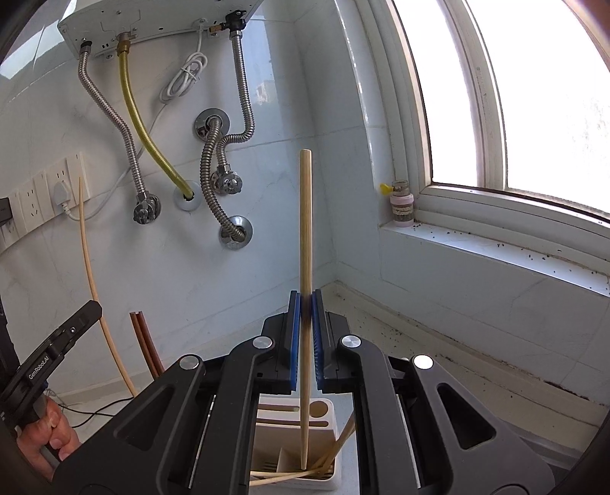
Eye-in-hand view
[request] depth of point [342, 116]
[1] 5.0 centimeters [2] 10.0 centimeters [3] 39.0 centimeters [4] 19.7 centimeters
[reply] 3
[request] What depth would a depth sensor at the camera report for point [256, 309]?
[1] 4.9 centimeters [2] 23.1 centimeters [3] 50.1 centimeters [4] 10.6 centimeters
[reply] 3
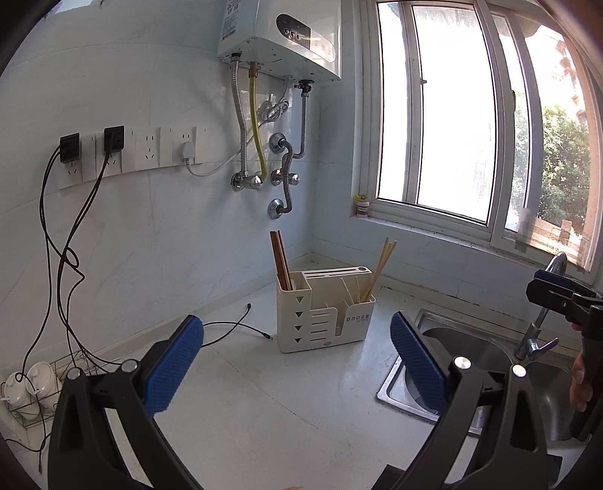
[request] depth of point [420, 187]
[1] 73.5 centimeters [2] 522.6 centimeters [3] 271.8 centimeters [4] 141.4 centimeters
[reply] 1
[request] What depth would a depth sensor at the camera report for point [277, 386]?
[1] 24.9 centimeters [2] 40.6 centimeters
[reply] 2
